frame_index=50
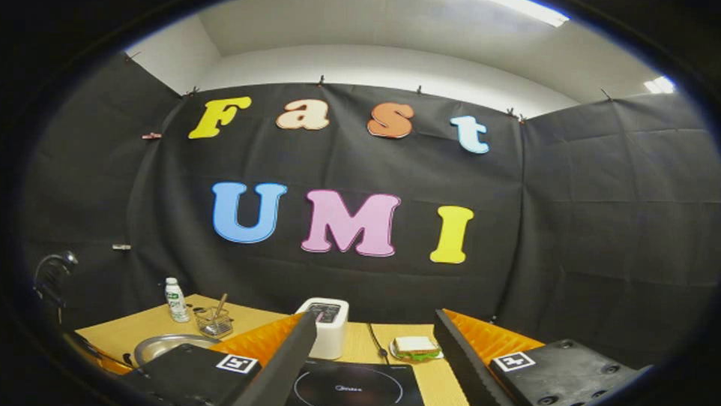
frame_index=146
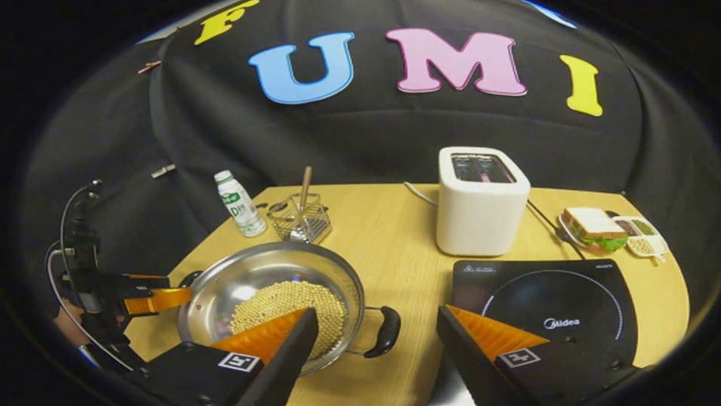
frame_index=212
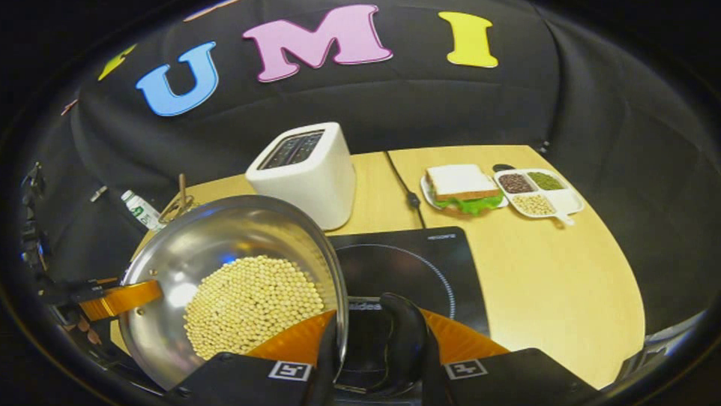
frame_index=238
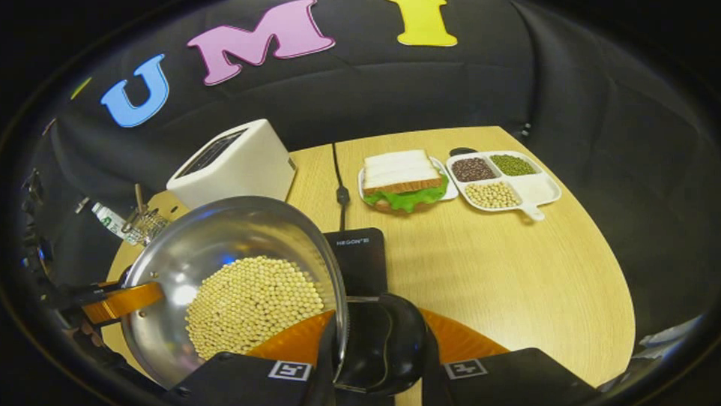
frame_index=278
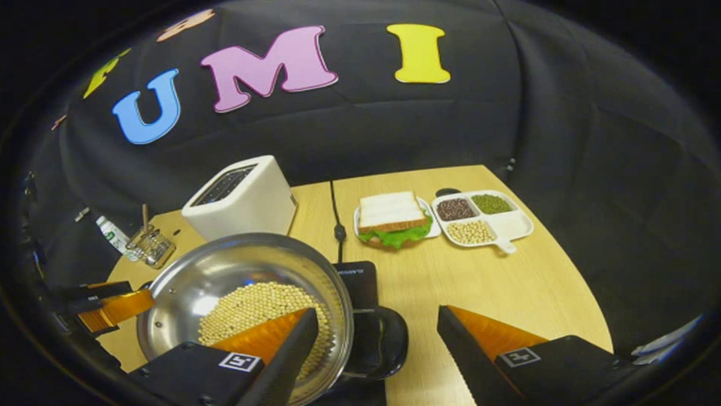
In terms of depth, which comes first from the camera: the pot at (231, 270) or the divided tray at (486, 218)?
That would be the pot.
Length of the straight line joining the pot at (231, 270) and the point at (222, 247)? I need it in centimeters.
Straight line: 3.1cm.
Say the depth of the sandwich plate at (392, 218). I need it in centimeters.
Roughly 32.3cm from the viewpoint.
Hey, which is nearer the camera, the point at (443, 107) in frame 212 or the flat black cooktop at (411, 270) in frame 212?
The flat black cooktop at (411, 270) in frame 212.
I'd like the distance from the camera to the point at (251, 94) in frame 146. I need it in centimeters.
59.7cm, roughly.
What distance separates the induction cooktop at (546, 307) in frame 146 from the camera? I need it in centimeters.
Its depth is about 15.9cm.
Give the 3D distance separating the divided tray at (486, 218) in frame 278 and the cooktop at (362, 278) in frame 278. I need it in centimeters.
Looks like 22.7cm.
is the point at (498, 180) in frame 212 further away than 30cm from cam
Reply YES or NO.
YES.
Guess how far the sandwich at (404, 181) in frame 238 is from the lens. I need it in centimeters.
The depth is 27.6cm.
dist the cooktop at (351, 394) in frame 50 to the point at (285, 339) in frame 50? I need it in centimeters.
Around 37.5cm, point to point.
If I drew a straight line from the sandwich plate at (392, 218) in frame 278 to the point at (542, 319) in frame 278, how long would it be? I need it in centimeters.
Around 26.8cm.
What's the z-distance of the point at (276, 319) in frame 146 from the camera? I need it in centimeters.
Its depth is about 11.5cm.
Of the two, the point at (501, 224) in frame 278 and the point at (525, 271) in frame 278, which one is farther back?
My answer is the point at (501, 224) in frame 278.
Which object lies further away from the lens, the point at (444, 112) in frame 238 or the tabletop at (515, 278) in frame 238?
The point at (444, 112) in frame 238 is further away.
